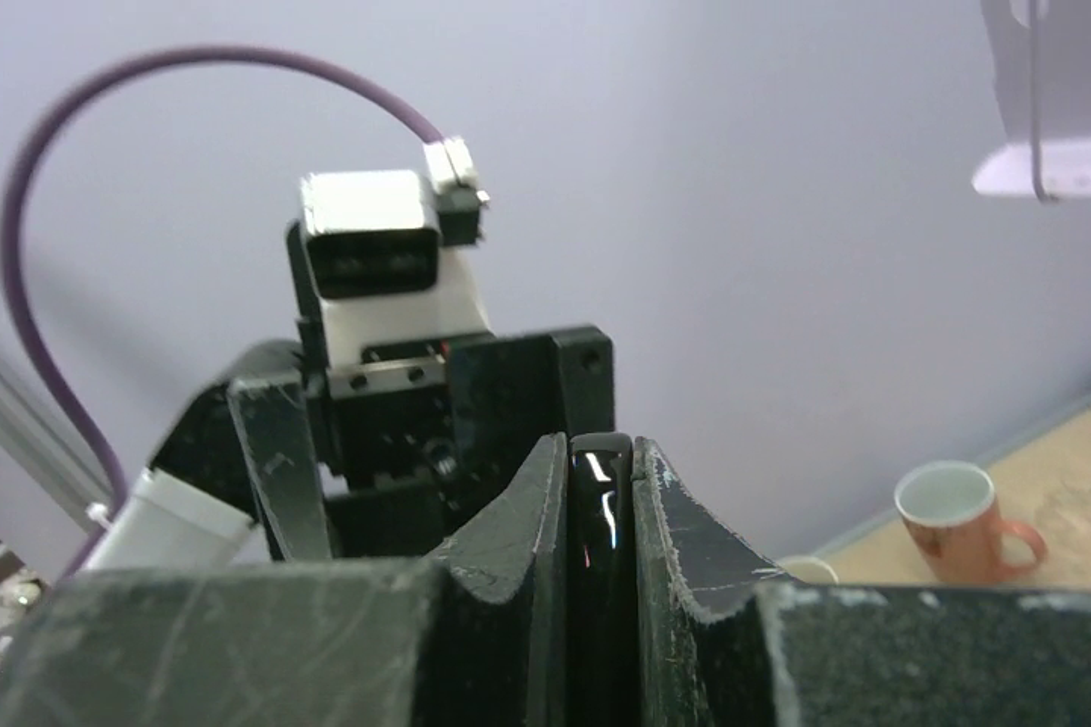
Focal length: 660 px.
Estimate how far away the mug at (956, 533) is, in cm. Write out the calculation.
Physical size: about 8.3 cm
Edges: (926, 560), (996, 499)
Size in the image = sqrt((996 - 926)^2 + (560 - 499)^2) = 93 px
Distance = focal length * physical size / size in the image = 660 * 8.3 / 93 = 58.9 cm
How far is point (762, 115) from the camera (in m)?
0.630
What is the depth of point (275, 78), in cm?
54.3
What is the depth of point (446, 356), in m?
0.232
